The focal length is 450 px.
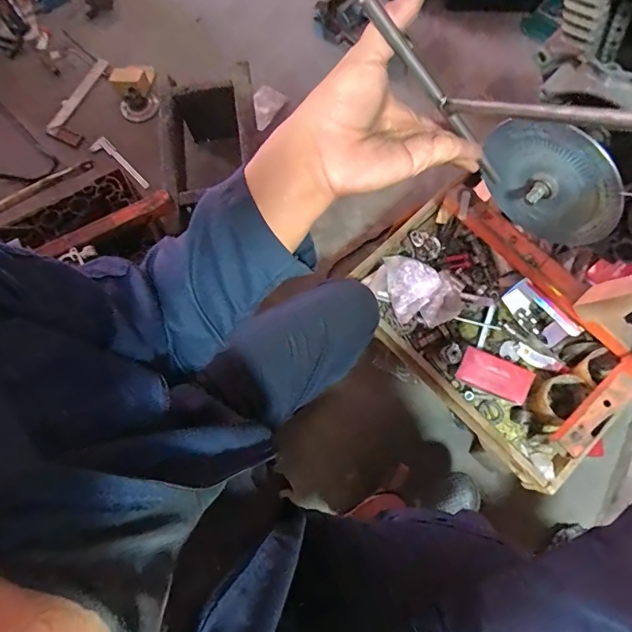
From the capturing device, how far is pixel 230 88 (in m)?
1.277

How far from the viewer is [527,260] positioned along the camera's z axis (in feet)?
2.589

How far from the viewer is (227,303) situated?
14.99 inches

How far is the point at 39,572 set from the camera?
18.0 cm

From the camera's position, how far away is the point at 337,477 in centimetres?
111.4

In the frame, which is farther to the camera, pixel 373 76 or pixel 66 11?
pixel 66 11

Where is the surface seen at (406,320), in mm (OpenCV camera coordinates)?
(172, 9, 854)

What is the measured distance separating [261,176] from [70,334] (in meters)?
0.161

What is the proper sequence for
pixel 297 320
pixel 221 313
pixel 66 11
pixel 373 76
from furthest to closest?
pixel 66 11
pixel 297 320
pixel 221 313
pixel 373 76

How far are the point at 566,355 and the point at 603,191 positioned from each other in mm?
530

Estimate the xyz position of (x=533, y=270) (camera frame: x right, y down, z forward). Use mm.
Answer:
(385, -80, 796)

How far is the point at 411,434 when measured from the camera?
1.117 meters

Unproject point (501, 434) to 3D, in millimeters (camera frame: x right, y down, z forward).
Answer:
(343, 219, 832)

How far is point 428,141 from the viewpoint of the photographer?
0.333 meters

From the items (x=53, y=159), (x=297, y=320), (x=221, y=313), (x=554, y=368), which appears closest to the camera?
(x=221, y=313)

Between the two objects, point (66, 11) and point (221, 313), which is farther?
point (66, 11)

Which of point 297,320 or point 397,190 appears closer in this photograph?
point 297,320

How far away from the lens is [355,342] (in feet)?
2.606

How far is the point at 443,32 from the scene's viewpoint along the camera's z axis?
5.576 ft

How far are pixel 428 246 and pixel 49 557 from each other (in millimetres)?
845

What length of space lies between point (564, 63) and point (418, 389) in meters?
0.819

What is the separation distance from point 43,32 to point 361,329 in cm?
170.7

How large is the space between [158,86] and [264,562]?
159.5 cm
